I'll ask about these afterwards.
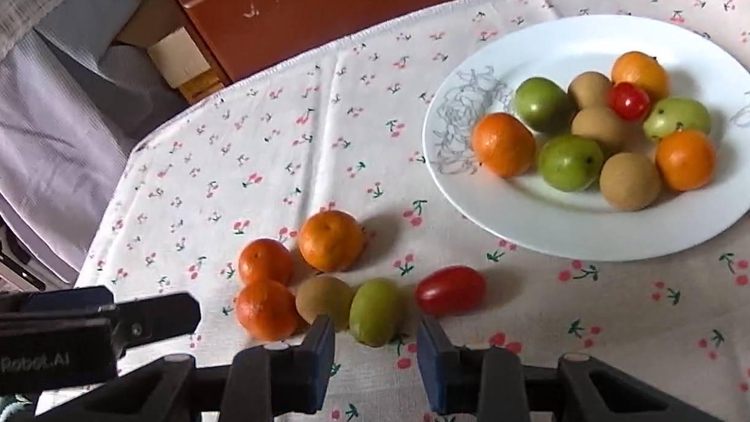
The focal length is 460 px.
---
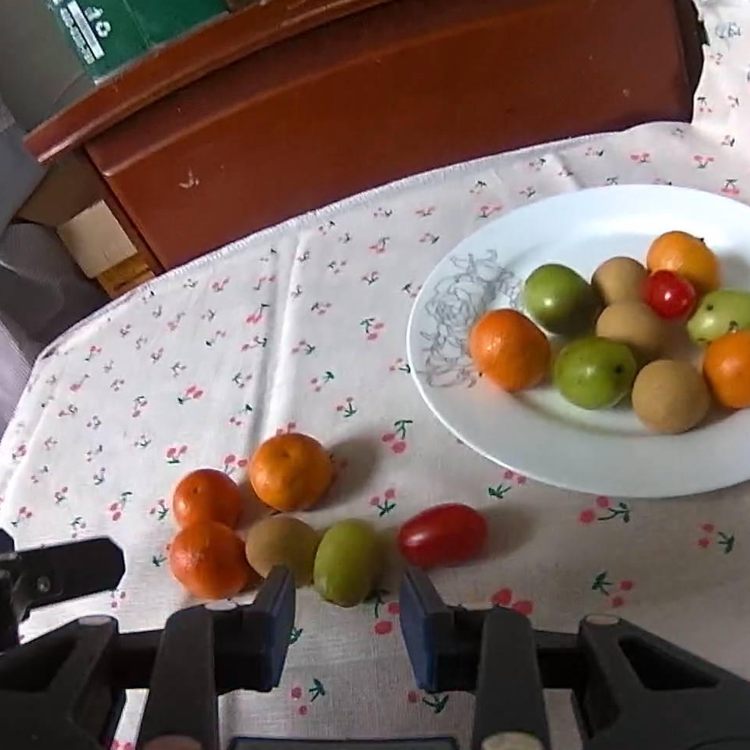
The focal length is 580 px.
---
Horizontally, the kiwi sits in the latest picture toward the right.
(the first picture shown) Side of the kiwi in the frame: right.
